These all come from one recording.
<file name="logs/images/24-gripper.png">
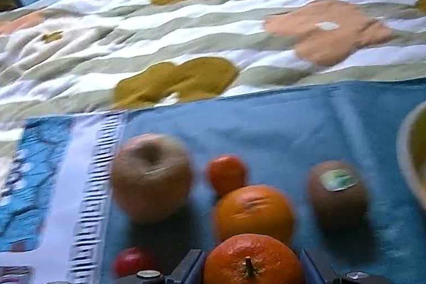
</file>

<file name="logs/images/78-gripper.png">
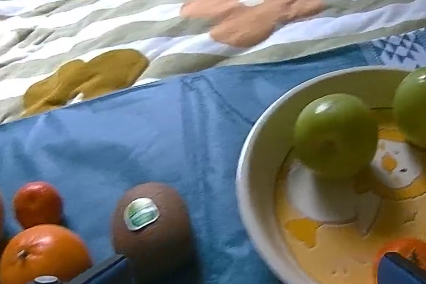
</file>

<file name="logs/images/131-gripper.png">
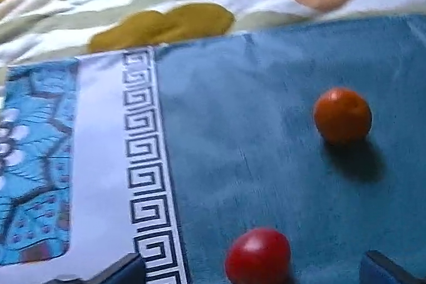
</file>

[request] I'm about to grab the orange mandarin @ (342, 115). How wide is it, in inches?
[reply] Approx. 1.4 inches
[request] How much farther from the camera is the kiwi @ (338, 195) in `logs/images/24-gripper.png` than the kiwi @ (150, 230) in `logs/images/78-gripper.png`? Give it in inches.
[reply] 3.3 inches
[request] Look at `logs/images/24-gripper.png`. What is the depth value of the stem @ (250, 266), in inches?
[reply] Approx. 4.8 inches
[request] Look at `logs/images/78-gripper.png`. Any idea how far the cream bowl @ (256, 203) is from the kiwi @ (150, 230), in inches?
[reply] Approx. 2.4 inches
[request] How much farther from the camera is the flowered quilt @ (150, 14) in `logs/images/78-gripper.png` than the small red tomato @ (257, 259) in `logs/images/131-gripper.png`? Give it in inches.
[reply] 25.1 inches
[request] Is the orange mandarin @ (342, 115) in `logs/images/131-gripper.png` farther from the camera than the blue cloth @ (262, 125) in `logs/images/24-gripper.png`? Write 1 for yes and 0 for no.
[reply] 0
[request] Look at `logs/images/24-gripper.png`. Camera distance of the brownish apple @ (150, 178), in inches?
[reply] Approx. 11.9 inches
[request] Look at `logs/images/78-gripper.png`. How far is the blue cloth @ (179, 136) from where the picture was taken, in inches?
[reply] Approx. 12.5 inches
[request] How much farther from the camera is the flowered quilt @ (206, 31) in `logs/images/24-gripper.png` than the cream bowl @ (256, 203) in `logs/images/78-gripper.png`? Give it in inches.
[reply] 27.2 inches
